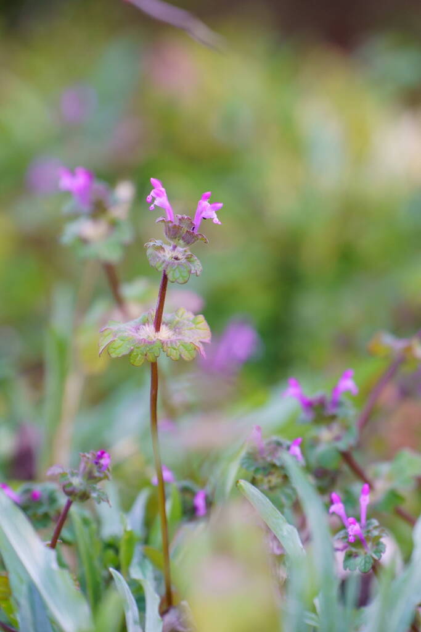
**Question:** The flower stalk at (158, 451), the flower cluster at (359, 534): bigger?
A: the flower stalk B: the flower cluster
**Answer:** A: the flower stalk

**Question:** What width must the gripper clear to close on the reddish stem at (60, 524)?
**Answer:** 0.2 cm.

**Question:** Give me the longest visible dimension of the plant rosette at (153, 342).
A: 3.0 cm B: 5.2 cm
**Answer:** A: 3.0 cm

